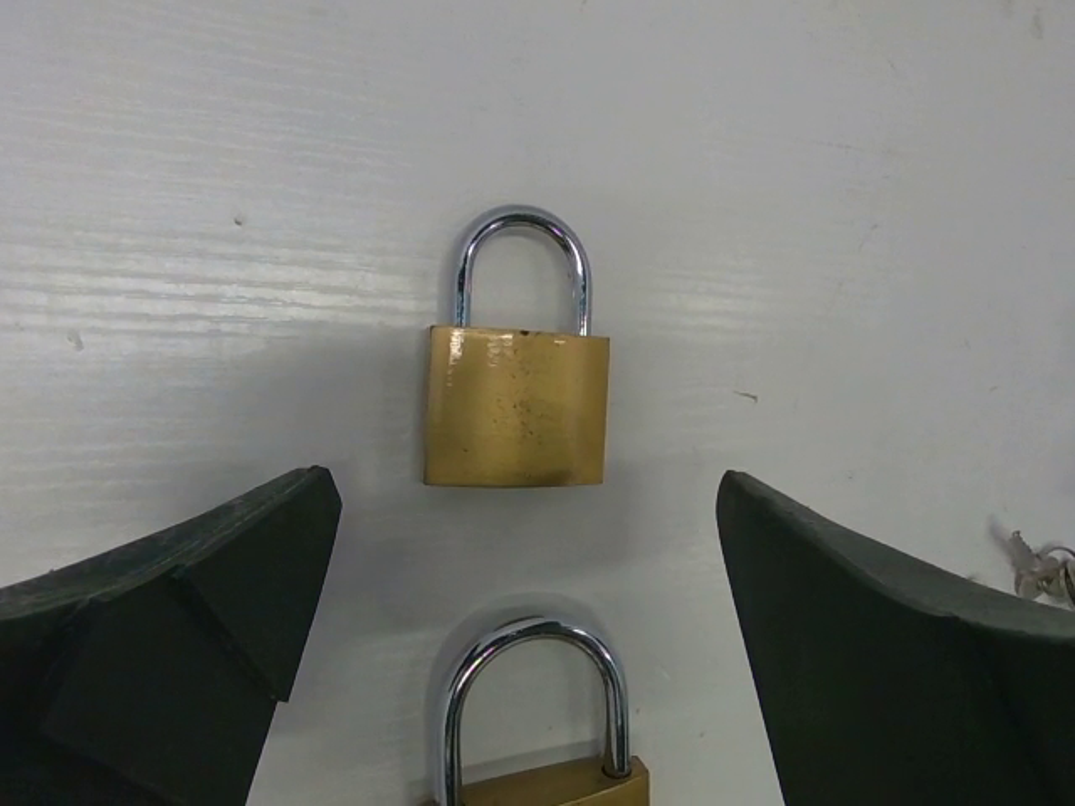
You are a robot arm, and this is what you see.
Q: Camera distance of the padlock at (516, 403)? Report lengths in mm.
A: 166 millimeters or so.
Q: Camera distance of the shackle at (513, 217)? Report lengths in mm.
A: 174 millimeters or so.
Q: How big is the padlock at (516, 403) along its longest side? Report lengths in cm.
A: It's about 7.4 centimeters long.
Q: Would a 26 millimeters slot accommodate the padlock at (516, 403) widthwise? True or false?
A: False
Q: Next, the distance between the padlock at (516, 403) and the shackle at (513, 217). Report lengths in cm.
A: It comes to 5.0 centimeters.
